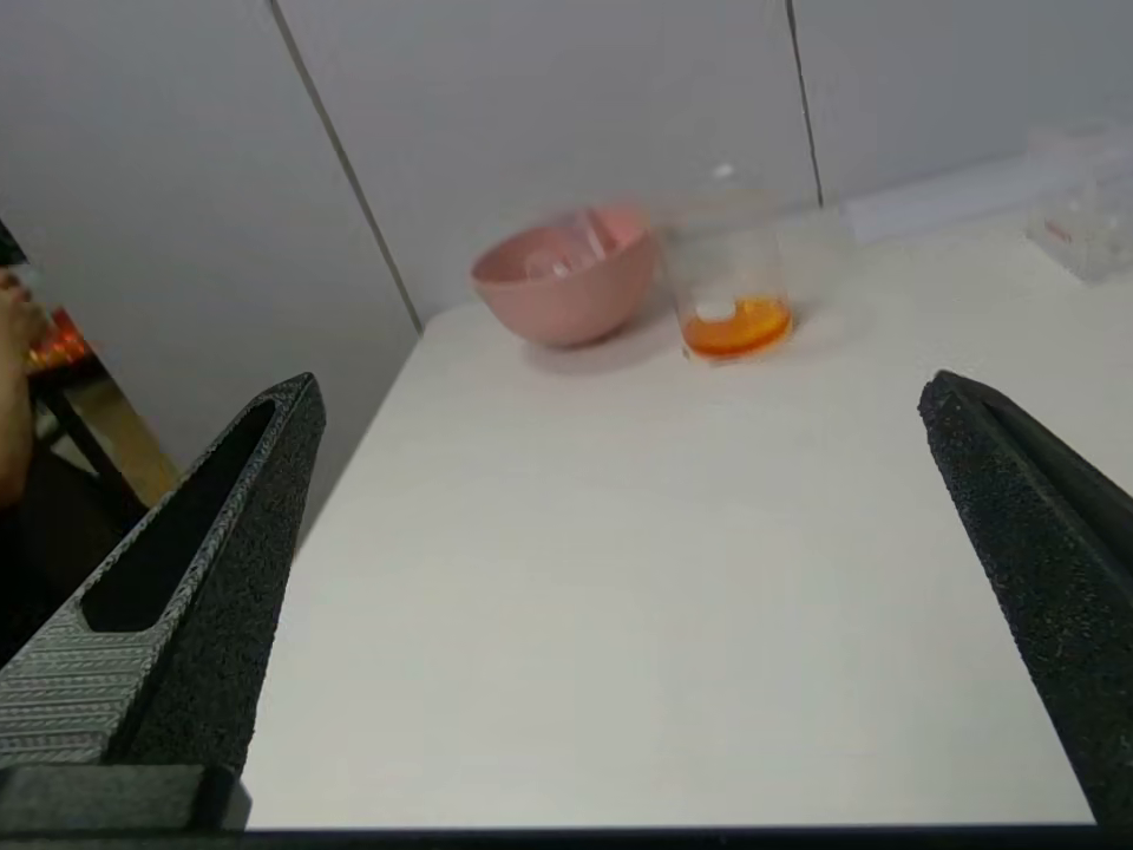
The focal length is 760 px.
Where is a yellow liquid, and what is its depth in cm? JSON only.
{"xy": [760, 320], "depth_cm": 48.7}
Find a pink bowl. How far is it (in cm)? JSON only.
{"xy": [561, 311], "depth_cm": 54.5}
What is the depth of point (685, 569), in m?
0.353
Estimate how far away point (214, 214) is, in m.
0.746
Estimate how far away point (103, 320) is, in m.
0.848
